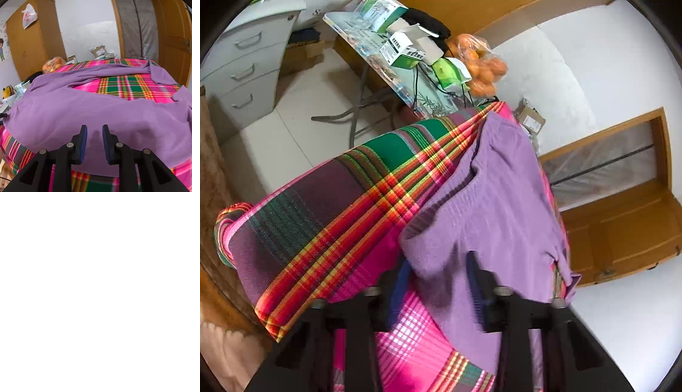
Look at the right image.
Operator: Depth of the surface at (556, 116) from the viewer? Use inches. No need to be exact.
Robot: 44 inches
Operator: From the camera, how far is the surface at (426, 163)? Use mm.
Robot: 171 millimetres
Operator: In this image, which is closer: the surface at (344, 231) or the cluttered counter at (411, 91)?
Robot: The surface at (344, 231)
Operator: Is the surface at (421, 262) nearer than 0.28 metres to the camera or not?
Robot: Yes
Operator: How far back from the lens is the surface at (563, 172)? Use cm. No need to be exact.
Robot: 158 centimetres
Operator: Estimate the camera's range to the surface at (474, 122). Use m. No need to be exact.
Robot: 0.28 metres
